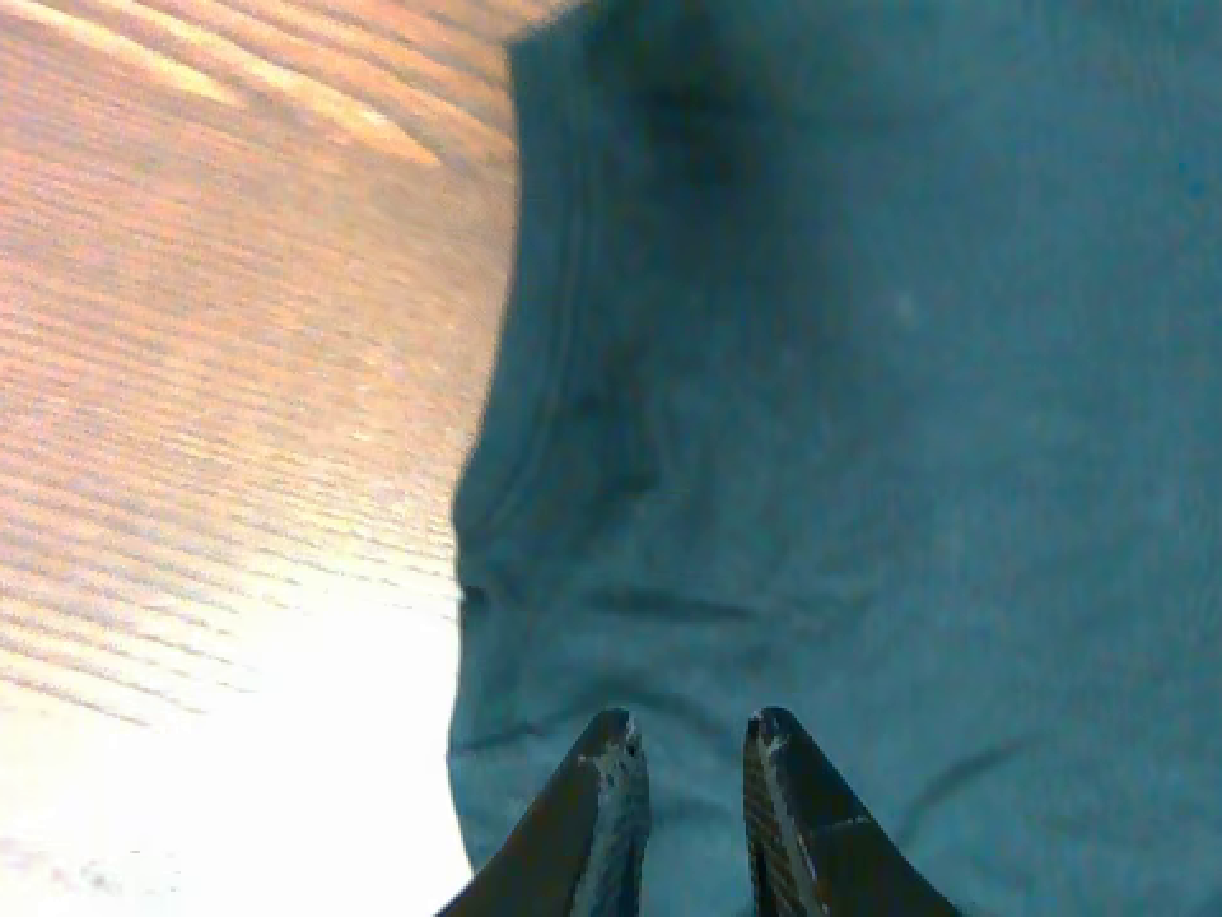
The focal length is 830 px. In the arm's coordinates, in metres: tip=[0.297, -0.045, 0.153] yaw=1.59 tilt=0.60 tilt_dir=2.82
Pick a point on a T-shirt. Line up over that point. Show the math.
T-shirt: at (986, 462)
Where the gripper would land: (575, 621)
Error right in the image ~ 0.141 m
Error up in the image ~ 0.052 m
Image right, in the arm's axes = (cos(yaw), sin(yaw)) = (cos(1.59), sin(1.59)) = (-0.019, 1.000)
Image up, in the arm's axes = (-sin(yaw), cos(yaw)) = (-1.000, -0.019)
Move = error right * image right + error up * image up = 0.141 * (-0.019, 1.000) + 0.052 * (-1.000, -0.019) = (-0.055, 0.140) m
Goal = tip + move = (0.297, -0.045) + (-0.055, 0.140) = (0.242, 0.095) m
Length of the move = sqrt((-0.055)**2 + 0.140**2) = 0.150 m
Lined up before the move (within 0.02 m)? 0.150 >= 0.02, so no
